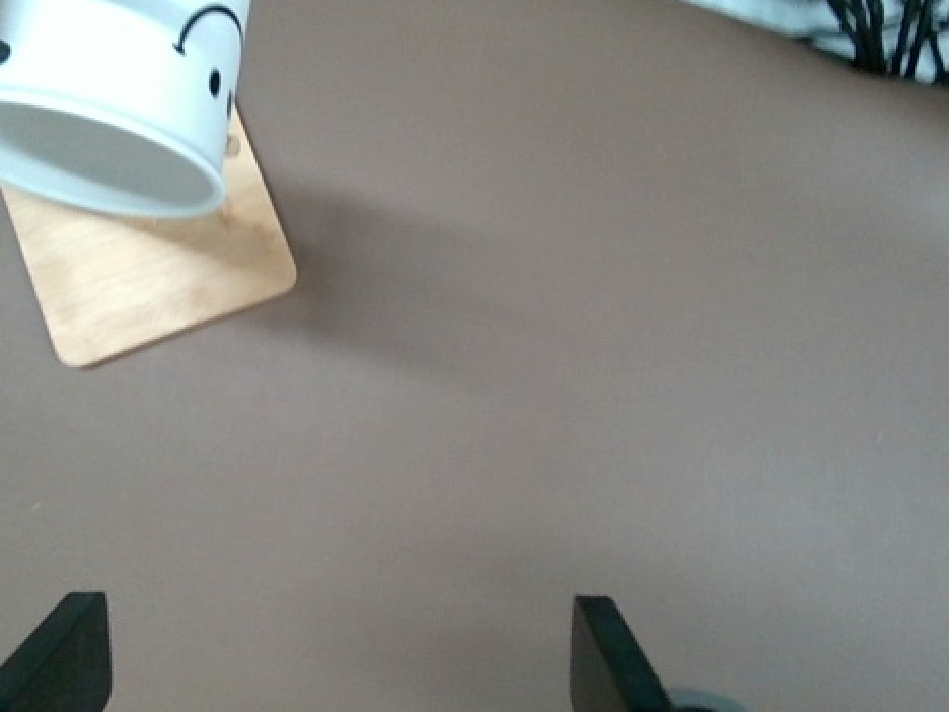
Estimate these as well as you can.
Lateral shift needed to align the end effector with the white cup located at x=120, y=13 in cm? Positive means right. -6.8
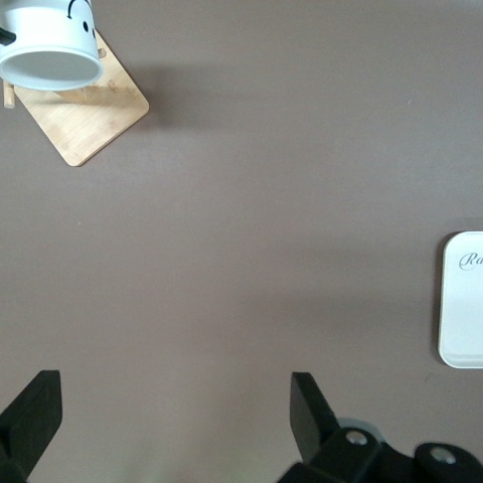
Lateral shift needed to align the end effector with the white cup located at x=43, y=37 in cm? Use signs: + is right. -12.1
